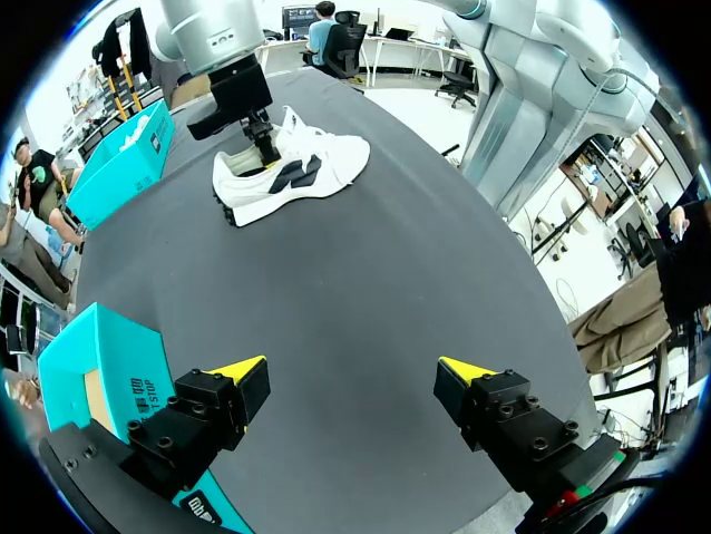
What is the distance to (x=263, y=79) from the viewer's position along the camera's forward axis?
19.8 cm

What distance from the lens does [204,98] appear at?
2.188ft

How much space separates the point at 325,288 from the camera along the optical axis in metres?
0.321

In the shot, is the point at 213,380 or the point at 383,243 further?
the point at 383,243

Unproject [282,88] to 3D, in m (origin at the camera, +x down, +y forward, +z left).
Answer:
(-0.672, 0.665, 0.271)

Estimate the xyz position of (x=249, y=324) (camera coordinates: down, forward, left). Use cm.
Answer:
(7.8, 28.8, 14.3)

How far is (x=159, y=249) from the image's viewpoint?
32.7cm

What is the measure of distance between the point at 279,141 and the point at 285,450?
42.2 cm

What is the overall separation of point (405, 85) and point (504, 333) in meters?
3.598

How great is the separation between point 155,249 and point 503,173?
96.7 cm

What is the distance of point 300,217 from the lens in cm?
37.4

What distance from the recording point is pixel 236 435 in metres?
0.062

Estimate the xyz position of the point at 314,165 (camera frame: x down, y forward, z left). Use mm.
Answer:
(-165, 353, 65)

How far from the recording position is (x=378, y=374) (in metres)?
0.273

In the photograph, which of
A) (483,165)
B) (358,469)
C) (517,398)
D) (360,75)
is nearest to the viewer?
(517,398)

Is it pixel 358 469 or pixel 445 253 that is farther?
pixel 445 253

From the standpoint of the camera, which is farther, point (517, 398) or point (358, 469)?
point (358, 469)

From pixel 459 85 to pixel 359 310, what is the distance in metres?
3.655

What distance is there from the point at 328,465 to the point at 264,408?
10.8 cm

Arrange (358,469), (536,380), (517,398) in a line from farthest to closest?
(536,380)
(358,469)
(517,398)

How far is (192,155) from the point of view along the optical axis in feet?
1.494

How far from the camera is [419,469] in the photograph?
0.696ft

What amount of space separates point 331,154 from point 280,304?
0.257 m
